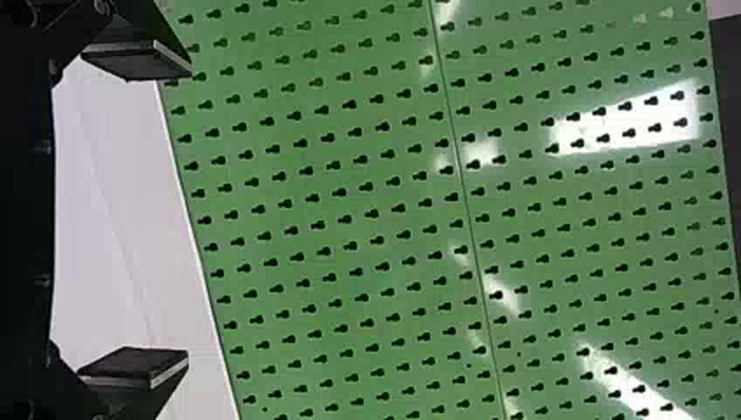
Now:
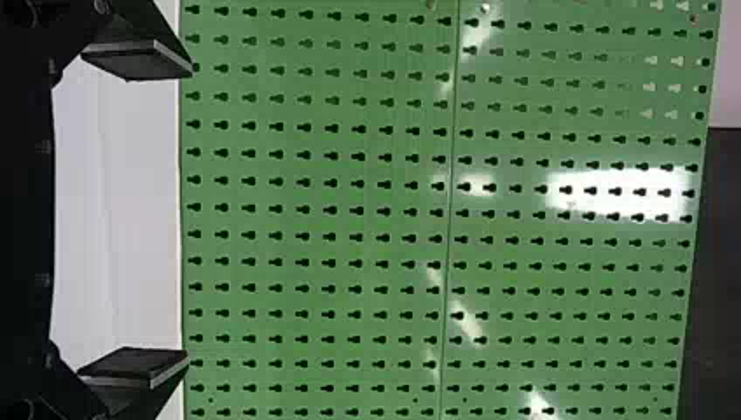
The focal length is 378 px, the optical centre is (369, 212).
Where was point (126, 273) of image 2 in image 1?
[153, 298]
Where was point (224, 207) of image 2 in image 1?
[234, 215]
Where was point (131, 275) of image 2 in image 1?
[158, 299]
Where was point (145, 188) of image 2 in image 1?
[152, 210]
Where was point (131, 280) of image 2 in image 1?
[159, 304]
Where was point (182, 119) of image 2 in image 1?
[173, 137]
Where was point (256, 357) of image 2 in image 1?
[299, 357]
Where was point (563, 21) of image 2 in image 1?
out of view
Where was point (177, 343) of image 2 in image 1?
[219, 360]
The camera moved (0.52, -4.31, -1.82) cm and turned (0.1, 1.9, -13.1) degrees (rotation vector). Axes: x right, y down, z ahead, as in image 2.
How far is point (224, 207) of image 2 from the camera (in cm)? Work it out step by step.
Match in image 1: (234, 215)
Lens distortion: small
Without the rotation = (234, 215) rotated by (-0.1, -1.9, 13.1) degrees = (223, 183)
Parallax in y = 183 - 207 = -24 px
Pixels from centre = 183 - 212 = -29 px
Depth = (focal length × move down - pixels from centre × move ahead) / parallax = (378 × (-4.31) - (-29) × (-1.82)) / (-24) = (-1629.18 - 52.78) / (-24) = -1681.96 / (-24) = 70.1 cm
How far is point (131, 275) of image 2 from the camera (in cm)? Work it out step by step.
Match in image 1: (158, 299)
Lens distortion: small
Without the rotation = (158, 299) rotated by (-0.1, -1.9, 13.1) degrees = (127, 249)
Parallax in y = 249 - 275 = -26 px
Pixels from centre = 249 - 212 = 37 px
Depth = (focal length × move down - pixels from centre × move ahead) / parallax = (378 × (-4.31) - 37 × (-1.82)) / (-26) = (-1629.18 - (-67.34)) / (-26) = -1561.84 / (-26) = 60.1 cm
